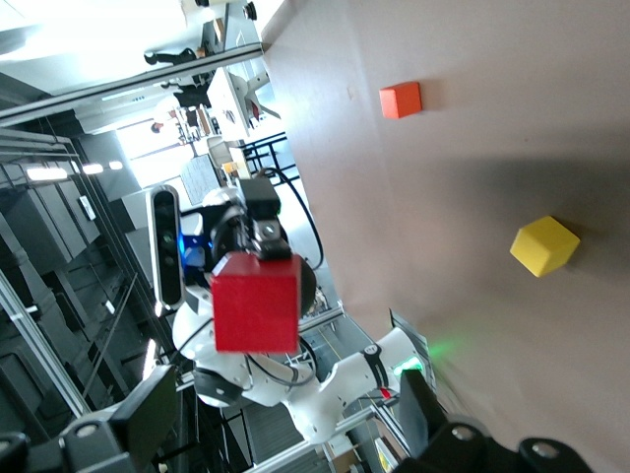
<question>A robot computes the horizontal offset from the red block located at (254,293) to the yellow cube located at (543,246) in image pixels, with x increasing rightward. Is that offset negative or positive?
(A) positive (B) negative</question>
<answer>A</answer>
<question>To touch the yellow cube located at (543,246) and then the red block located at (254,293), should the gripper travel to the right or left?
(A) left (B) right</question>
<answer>A</answer>
